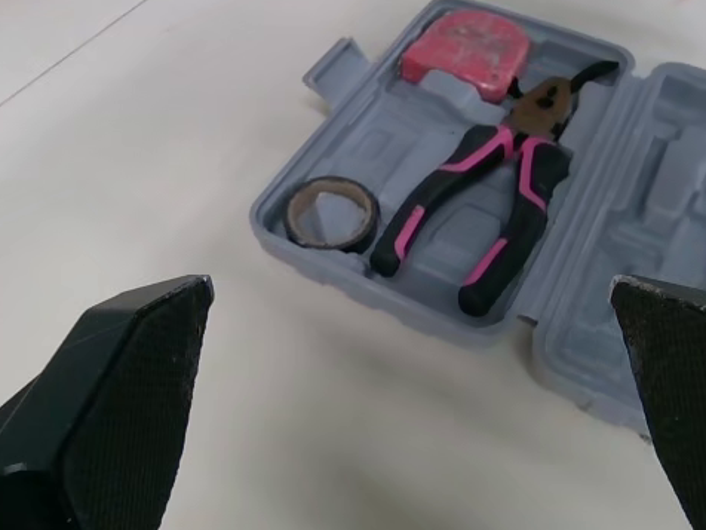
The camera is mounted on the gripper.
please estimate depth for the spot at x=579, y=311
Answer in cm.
It's 22.9 cm away.
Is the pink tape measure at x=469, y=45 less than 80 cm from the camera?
Yes.
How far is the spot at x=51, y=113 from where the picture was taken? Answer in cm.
Maybe 32.4 cm.
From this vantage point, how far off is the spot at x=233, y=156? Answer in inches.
11.7 in, roughly.
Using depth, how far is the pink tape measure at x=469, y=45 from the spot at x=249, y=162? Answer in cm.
~13.6 cm
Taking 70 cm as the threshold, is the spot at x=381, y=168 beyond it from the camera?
No.
